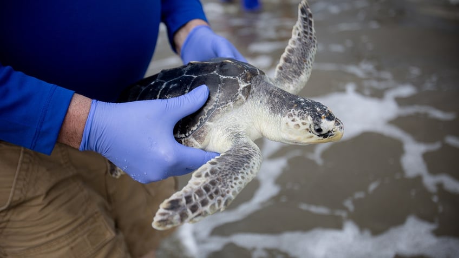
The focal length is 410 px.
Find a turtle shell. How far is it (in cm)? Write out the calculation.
Position in the image: (193, 77)
Edge pixels: (118, 99), (263, 74)
Apparent span = sqrt((263 - 118)^2 + (99 - 74)^2) = 147 px
Actual span ≈ 21.7 cm
Distance from the camera = focal length * actual span / apparent span = 410 * 21.7 / 147 = 60.5 cm
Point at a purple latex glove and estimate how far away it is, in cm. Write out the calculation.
Position in the image: (145, 136)
Edge pixels: (83, 134), (217, 153)
Apparent span = sqrt((217 - 83)^2 + (153 - 134)^2) = 135 px
Actual span ≈ 17.7 cm
Distance from the camera = focal length * actual span / apparent span = 410 * 17.7 / 135 = 53.8 cm
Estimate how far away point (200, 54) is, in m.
0.760
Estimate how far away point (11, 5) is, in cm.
50.2
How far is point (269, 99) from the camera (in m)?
0.617
